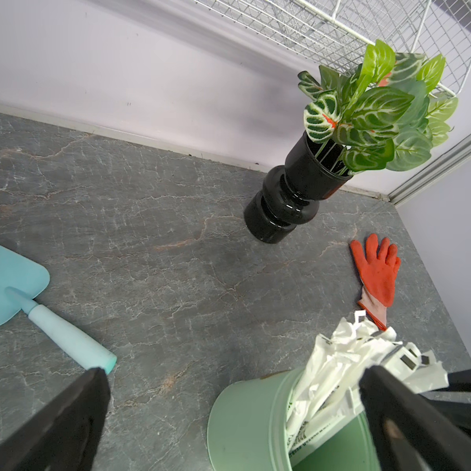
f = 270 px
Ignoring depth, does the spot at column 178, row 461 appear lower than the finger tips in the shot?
Yep.
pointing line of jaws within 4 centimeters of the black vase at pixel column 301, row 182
Nope.
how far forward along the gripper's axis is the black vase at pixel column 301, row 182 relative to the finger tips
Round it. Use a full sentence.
In the pointing direction, the distance still to close between the jaws and the black vase at pixel column 301, row 182 is 12 inches.
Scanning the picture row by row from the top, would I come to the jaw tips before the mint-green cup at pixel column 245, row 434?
Yep.
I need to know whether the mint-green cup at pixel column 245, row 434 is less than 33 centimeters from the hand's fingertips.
Yep.
